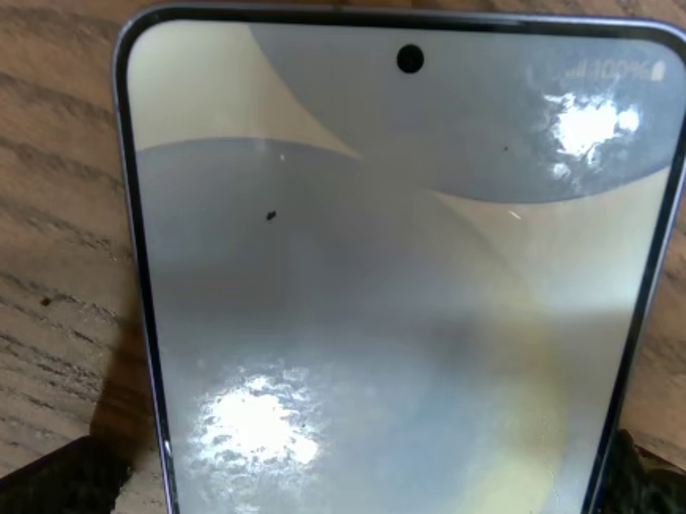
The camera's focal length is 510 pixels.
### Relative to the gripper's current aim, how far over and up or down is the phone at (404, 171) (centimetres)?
0.7 cm to the right, then 5.5 cm up

